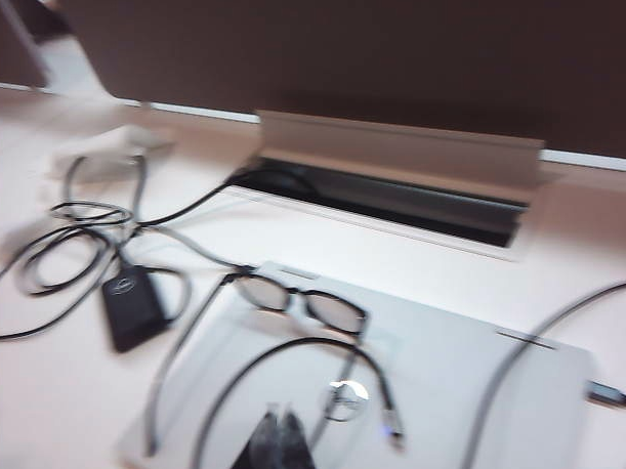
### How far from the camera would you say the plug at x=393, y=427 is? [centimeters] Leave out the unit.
32.7

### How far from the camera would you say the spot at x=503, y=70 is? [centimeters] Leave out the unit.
46.0

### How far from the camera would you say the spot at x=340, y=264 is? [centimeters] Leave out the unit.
47.5

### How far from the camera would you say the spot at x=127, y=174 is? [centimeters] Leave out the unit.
72.2

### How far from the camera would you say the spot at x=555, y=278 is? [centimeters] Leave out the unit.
40.3

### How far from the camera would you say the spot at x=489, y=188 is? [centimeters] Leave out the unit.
51.2

